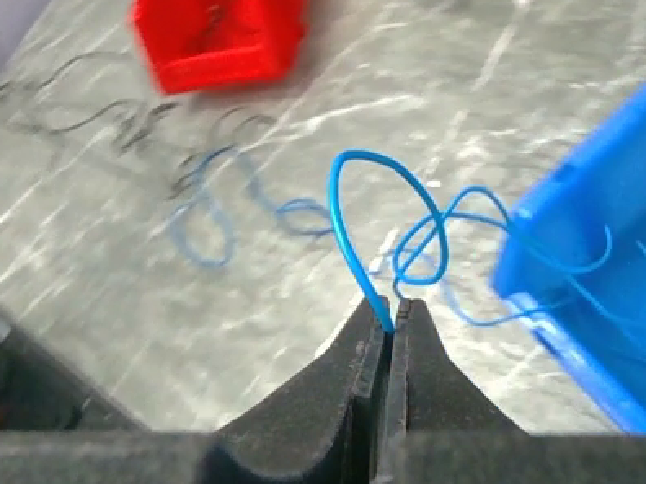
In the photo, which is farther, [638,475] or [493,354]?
[493,354]

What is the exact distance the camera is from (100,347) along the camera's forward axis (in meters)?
0.591

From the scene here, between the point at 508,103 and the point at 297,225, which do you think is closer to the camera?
the point at 508,103

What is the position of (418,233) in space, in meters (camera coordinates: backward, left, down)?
(-0.492, -0.068, -0.006)

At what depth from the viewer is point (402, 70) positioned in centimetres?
54.6

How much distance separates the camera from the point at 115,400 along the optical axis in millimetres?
567

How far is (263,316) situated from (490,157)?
201 mm

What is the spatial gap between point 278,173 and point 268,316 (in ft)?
0.382

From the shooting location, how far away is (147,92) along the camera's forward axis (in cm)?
66.8

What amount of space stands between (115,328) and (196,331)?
79 mm

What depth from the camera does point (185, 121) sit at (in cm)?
63.3

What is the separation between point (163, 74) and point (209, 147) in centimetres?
7.0

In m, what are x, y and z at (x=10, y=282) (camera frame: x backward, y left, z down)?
(-0.665, 0.271, 0.035)

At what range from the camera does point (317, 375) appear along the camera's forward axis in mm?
99

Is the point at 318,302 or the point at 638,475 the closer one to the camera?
the point at 638,475

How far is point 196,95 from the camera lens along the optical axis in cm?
63.9

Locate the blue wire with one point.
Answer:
[333,196]

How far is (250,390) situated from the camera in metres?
0.514
